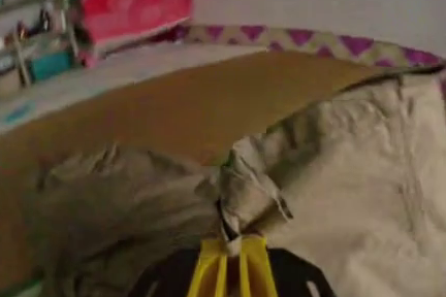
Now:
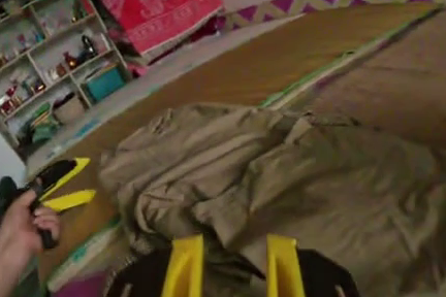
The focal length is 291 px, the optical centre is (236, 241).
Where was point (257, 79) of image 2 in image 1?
[215, 124]
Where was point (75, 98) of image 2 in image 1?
[15, 72]
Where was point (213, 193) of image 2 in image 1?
hidden
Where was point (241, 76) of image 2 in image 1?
[197, 112]
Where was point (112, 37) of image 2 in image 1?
[71, 18]
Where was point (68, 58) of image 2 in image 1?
[20, 28]
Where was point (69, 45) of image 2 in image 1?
[25, 15]
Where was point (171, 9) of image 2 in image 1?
[140, 6]
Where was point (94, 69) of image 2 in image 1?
[43, 46]
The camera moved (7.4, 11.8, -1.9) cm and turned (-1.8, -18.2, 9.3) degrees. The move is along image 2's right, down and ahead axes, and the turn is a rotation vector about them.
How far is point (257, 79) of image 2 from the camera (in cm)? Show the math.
In image 1: (215, 124)
Lens distortion: too large to triangulate
Depth by eye ≈ 82.7 cm
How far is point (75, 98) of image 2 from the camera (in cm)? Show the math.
In image 1: (15, 72)
Lens distortion: too large to triangulate
Depth by eye ≈ 225.1 cm
